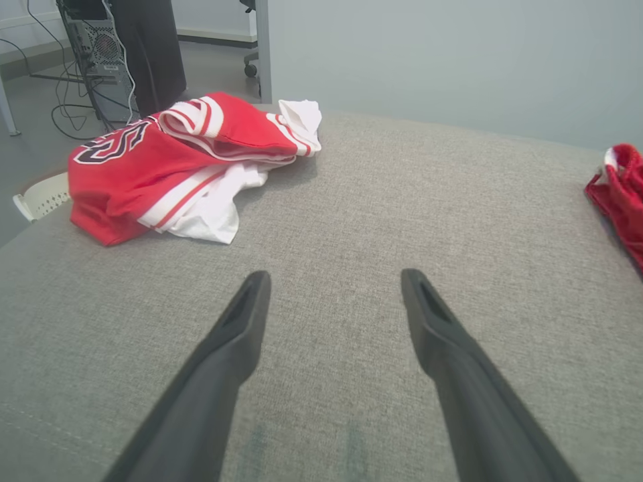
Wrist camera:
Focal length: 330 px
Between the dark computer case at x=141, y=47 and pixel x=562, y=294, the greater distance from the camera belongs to the dark computer case at x=141, y=47.
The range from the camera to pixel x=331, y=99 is 76 centimetres.
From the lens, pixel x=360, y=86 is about 72 centimetres away.
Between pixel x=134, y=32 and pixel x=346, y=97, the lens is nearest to pixel x=346, y=97.
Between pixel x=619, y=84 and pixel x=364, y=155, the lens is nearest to pixel x=364, y=155.
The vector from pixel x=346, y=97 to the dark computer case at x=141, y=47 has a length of 83 centimetres.
